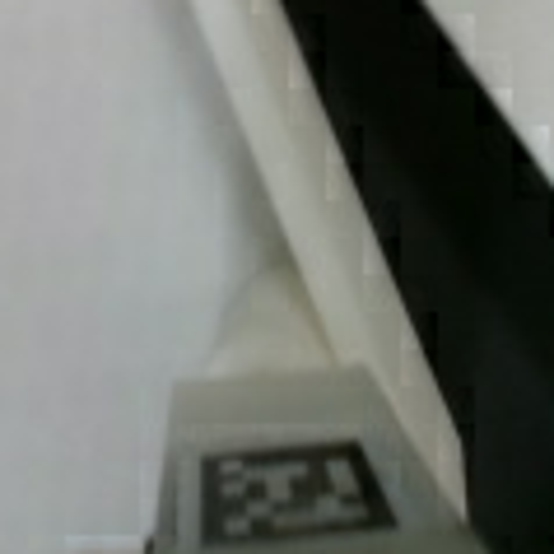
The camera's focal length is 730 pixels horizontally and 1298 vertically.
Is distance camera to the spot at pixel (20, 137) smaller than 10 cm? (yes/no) No
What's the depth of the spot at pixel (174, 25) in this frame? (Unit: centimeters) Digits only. 15.3
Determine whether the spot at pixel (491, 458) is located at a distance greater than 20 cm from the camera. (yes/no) No
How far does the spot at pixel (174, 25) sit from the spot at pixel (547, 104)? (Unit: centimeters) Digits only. 7.5
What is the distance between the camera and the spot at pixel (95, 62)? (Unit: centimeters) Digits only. 15.8
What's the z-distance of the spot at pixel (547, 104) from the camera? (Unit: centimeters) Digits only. 11.6
